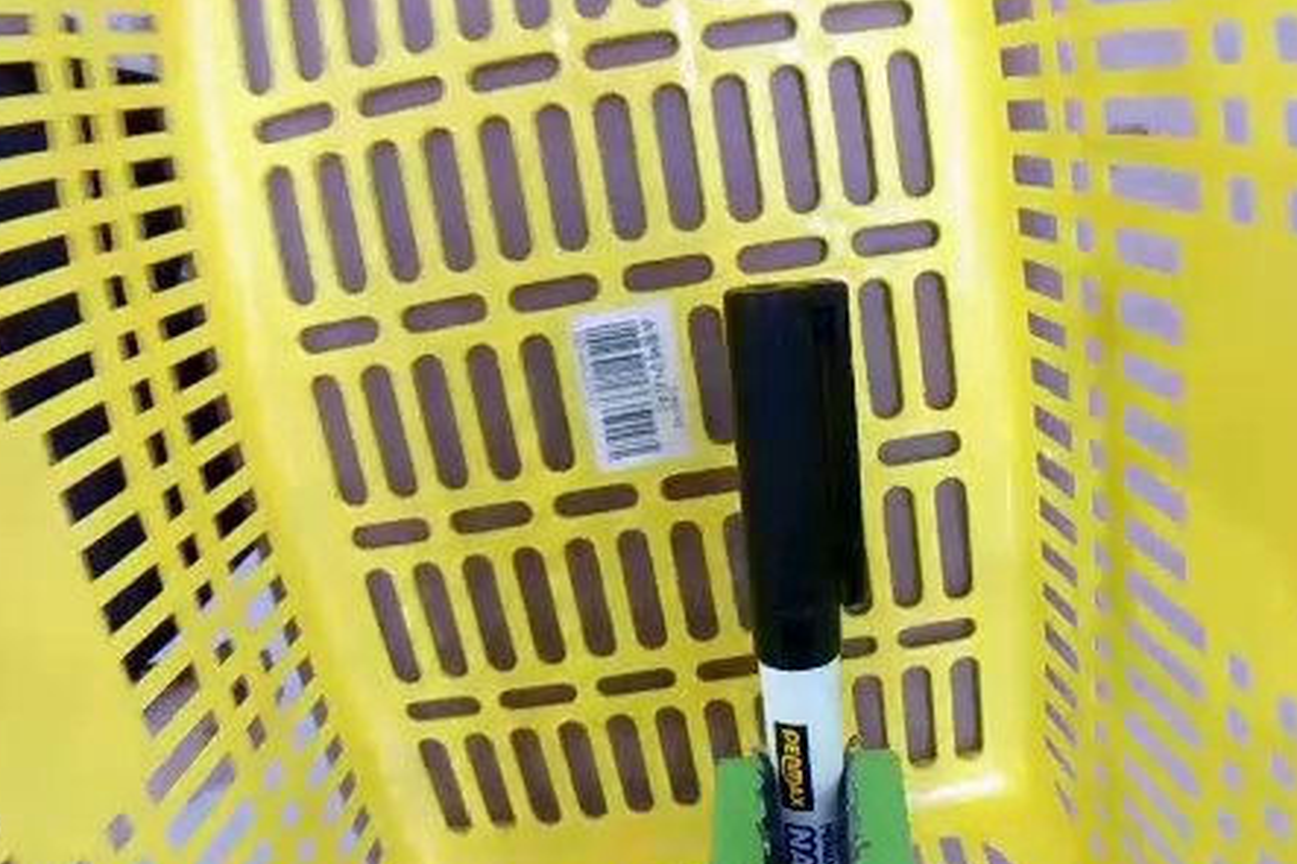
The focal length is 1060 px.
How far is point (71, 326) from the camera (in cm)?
17.9
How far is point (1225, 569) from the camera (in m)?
0.177
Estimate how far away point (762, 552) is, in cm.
13.2
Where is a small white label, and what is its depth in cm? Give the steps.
Pixel: (630, 388)
Edge pixels: (620, 312), (650, 461)
Size in pixels = √((650 - 620)² + (461 - 312)²) = 152 px
True size ≈ 3.8 cm
Distance from the camera = focal length × true size / size in pixels = 1060 × 3.8 / 152 = 26.5 cm
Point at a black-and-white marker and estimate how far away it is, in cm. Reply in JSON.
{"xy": [797, 543], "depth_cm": 13.0}
